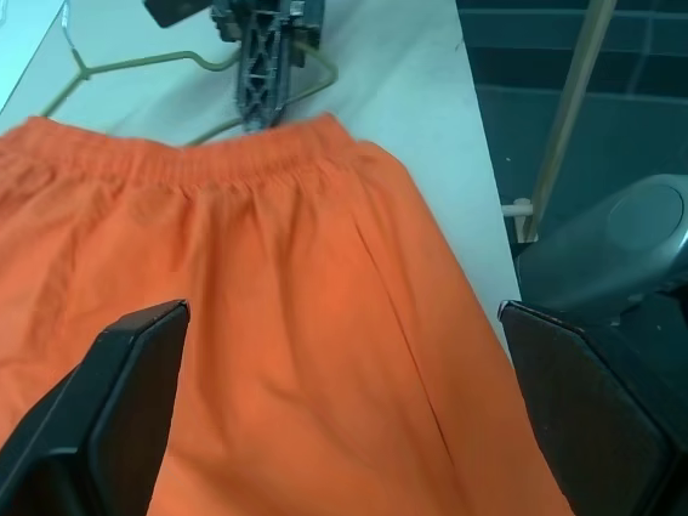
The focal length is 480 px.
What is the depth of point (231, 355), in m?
0.232
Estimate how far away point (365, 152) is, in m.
0.279
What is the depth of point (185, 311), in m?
0.101
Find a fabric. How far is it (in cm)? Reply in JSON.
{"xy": [350, 419], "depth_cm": 21.7}
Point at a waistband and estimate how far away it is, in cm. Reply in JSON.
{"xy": [63, 146], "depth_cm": 29.0}
